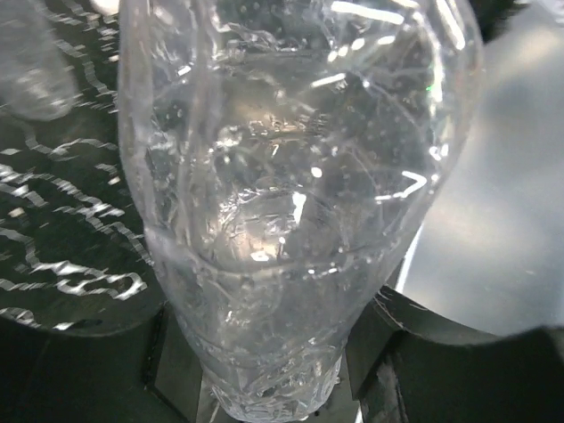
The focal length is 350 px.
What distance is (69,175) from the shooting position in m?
0.347

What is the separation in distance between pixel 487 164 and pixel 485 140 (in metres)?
0.039

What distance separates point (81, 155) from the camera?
35.3 cm

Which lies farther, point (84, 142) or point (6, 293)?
point (84, 142)

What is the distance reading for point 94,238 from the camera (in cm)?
34.7

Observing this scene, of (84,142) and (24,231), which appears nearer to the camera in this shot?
(24,231)

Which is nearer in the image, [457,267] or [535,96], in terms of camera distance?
[457,267]

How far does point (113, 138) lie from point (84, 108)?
4.2 cm

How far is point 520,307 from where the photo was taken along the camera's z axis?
52.5 cm

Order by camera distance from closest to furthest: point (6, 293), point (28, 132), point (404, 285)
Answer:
1. point (6, 293)
2. point (28, 132)
3. point (404, 285)

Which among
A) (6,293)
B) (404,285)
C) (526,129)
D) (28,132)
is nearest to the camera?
(6,293)

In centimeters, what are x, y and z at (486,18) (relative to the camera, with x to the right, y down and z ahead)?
(24.4, -23.0, 41.0)

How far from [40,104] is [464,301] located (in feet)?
1.876

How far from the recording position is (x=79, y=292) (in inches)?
13.23

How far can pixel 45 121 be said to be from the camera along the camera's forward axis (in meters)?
0.347

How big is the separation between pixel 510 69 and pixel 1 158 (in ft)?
2.402

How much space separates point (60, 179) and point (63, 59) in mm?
128

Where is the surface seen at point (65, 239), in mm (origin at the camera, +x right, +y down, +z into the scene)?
(-212, 27, 338)

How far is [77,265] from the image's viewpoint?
0.339 m

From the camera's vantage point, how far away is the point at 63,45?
1.187 feet

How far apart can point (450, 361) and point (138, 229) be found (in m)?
0.364

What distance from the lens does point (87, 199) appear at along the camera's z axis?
34.9 cm

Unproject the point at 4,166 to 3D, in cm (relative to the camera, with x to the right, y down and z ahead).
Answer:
(-26.6, -4.3, 33.0)
